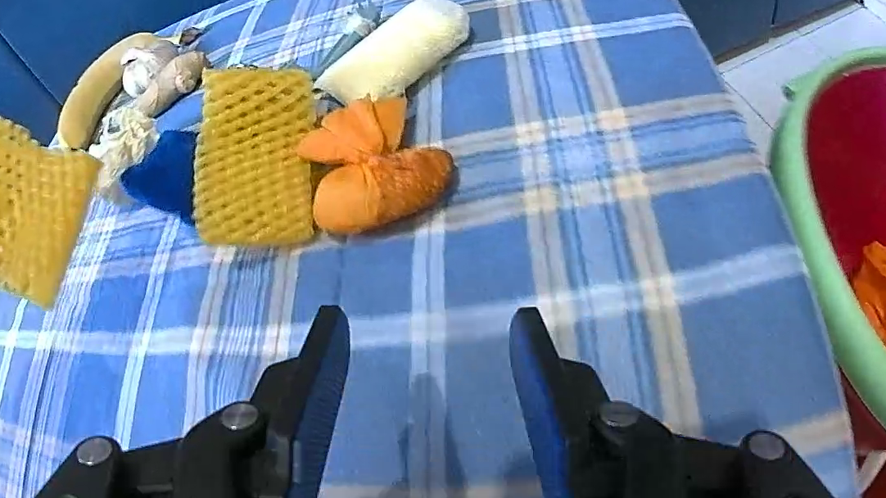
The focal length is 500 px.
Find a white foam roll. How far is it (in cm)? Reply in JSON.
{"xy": [396, 52], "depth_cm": 25.6}
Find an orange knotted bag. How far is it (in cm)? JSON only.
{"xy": [380, 174], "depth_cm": 20.5}
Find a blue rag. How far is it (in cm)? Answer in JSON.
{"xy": [163, 170], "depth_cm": 22.0}
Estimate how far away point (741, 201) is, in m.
0.175
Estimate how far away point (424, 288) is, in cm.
19.6
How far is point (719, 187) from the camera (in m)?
0.182
